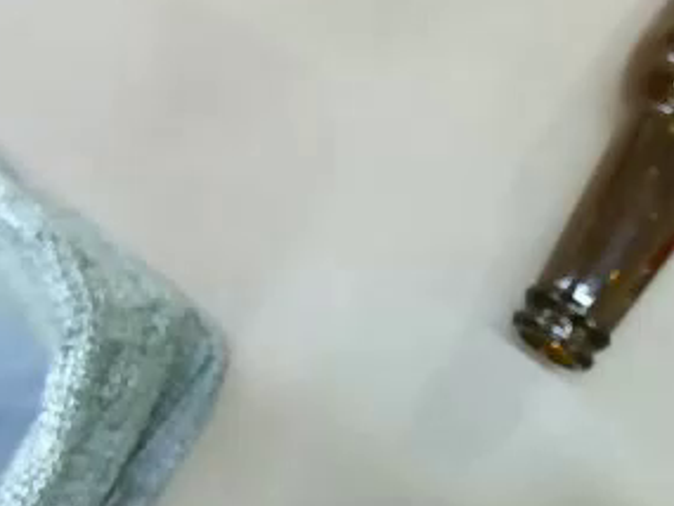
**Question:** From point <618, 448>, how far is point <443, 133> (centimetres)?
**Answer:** 11.0

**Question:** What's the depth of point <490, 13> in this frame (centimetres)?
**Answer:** 27.4

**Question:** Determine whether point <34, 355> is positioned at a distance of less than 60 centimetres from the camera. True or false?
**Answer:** True

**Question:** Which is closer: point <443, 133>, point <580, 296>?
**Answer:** point <580, 296>

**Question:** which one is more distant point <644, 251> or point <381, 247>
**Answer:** point <381, 247>

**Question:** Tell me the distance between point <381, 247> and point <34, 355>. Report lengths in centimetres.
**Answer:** 10.9

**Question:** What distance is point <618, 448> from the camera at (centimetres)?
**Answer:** 24.2

